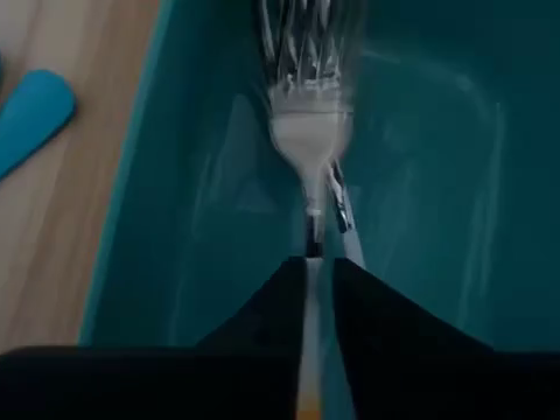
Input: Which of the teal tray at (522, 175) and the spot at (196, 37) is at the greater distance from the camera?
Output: teal tray at (522, 175)
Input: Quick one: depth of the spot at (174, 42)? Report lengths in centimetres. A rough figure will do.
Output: 10
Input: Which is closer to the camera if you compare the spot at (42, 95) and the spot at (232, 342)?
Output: spot at (232, 342)
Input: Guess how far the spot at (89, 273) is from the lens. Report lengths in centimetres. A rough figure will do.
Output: 13
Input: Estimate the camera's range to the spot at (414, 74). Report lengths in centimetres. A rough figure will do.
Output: 15
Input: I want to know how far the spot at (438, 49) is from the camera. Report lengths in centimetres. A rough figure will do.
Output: 15
